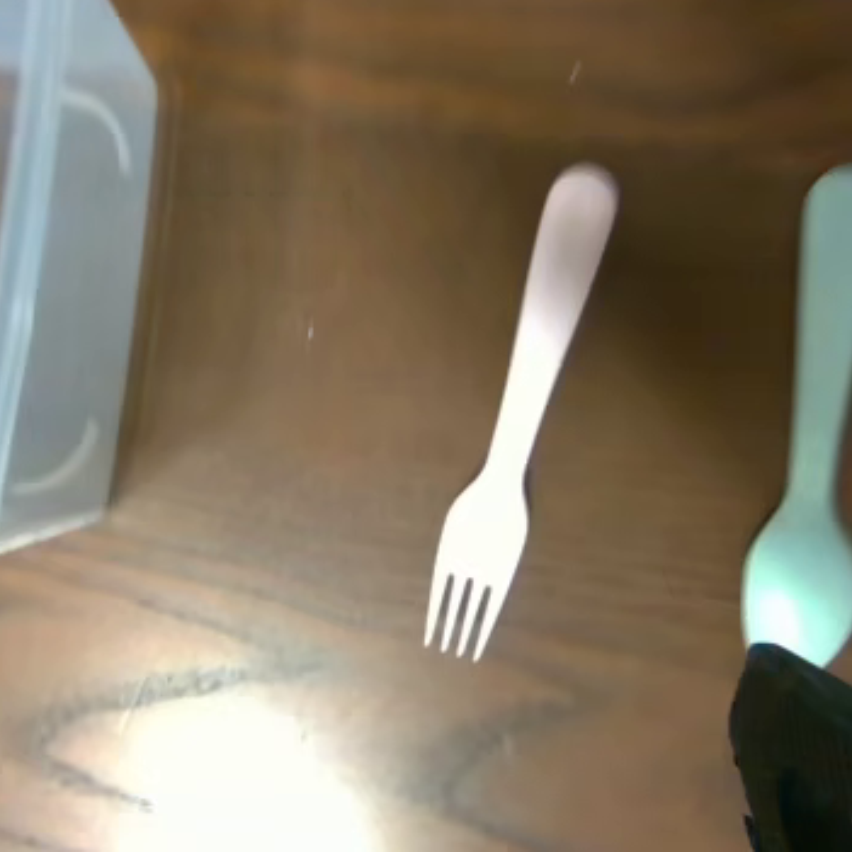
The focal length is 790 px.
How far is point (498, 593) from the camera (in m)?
0.25
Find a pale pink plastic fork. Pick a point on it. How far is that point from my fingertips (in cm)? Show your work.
Where the fingertips would meet: pixel (343, 701), depth ≈ 9.5 cm
Pale pink plastic fork: pixel (489, 513), depth ≈ 25.5 cm
Forward = object depth - fingertip depth = 25.5 - 9.5 = 16.0 cm
Right of the fingertips ≈ 4.7 cm
Down from the fingertips ≈ -0.2 cm
Total distance = sqrt(forward^2 + right^2 + down^2) = sqrt(16.0^2 + 4.7^2 + (-0.2)^2) = 16.7 cm
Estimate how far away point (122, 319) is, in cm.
27.1
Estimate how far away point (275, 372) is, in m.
0.27
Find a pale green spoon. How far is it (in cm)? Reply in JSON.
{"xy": [802, 561], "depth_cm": 23.7}
